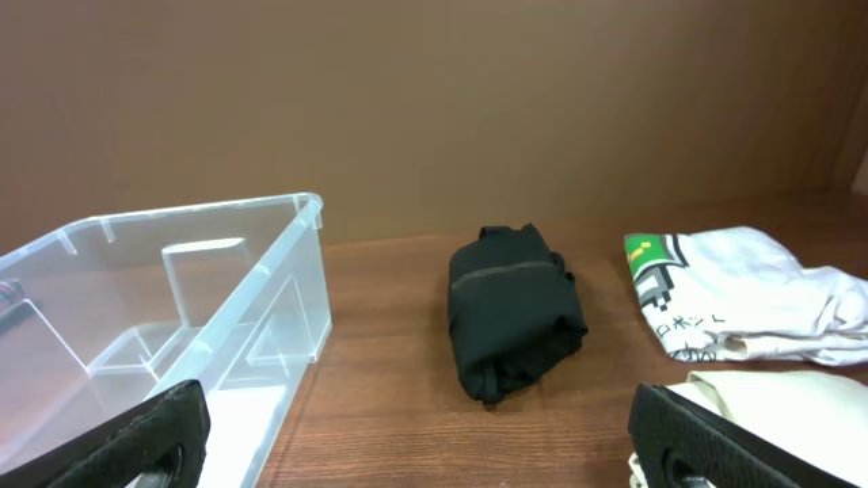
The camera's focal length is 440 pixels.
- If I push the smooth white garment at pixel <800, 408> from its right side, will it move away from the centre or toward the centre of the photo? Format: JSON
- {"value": "toward the centre"}
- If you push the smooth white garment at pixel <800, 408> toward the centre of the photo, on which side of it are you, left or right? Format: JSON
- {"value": "right"}
